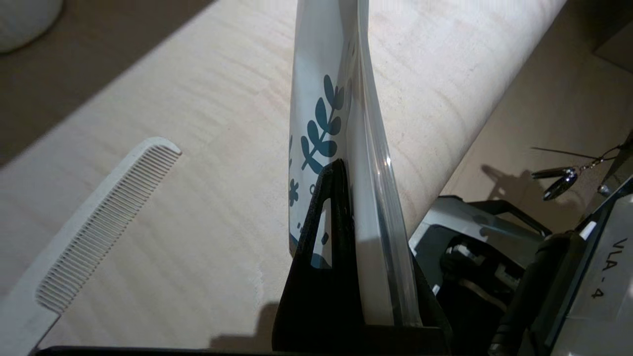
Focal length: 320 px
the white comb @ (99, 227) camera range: 6.7 in
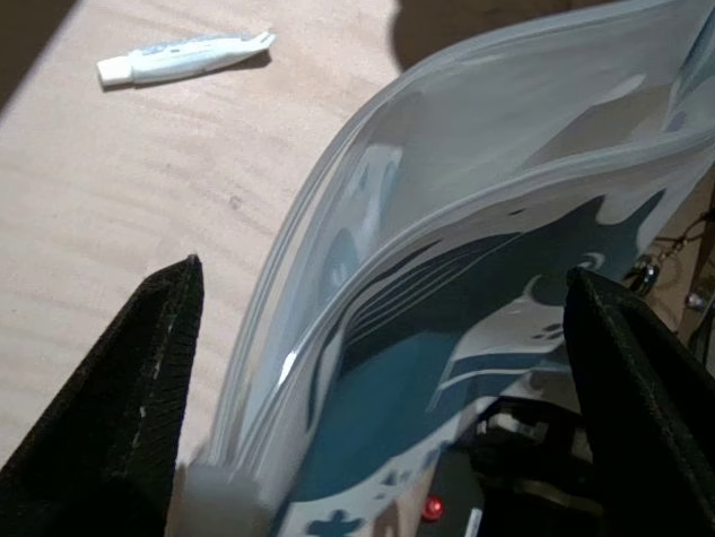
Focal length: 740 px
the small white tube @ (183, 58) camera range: 11.7 in
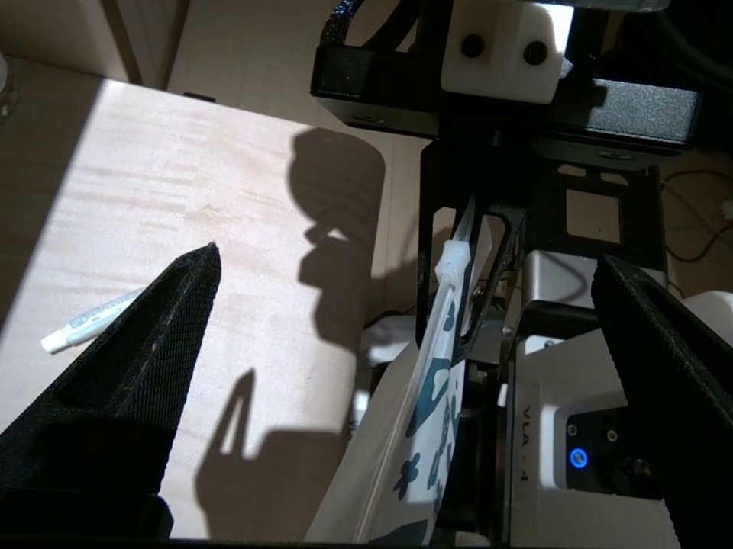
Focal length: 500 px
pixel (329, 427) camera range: 11.9 in
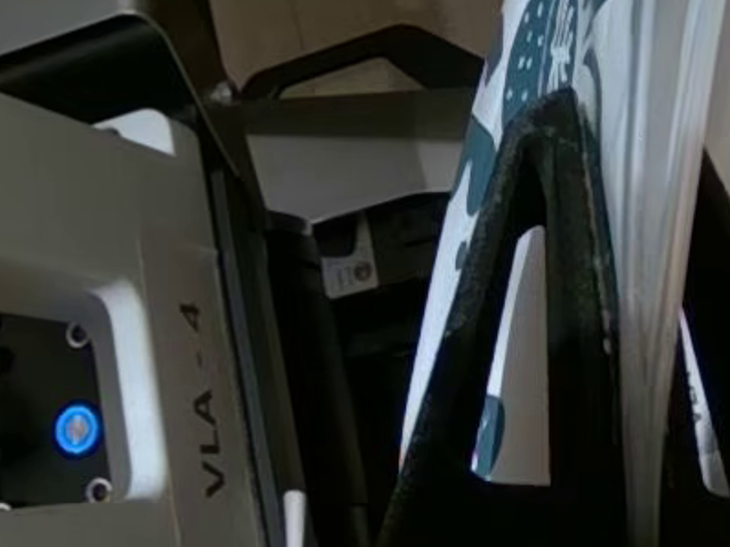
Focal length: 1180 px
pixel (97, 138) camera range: 14.0 in
